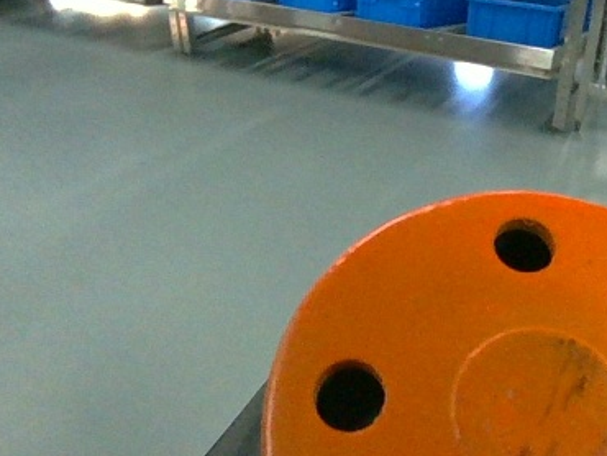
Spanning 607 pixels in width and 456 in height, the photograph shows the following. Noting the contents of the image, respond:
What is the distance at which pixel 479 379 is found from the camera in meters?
0.08

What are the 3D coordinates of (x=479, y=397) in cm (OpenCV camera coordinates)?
(2.1, 2.0, 7.6)

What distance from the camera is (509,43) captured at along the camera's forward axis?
2.35 m

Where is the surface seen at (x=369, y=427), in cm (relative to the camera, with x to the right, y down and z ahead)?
(0.8, 2.3, 7.7)

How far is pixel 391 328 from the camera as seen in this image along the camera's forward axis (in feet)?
0.27

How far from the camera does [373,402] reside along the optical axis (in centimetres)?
8.2

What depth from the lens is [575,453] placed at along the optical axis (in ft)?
0.23

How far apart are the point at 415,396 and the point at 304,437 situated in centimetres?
1.4

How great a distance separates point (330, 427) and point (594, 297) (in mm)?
37

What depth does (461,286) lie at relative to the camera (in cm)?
8.3

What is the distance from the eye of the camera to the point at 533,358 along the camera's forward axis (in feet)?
0.25

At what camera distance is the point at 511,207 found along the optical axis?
0.09 meters

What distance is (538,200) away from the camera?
0.284ft

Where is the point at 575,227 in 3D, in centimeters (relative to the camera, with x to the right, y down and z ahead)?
(3.6, 0.0, 8.5)
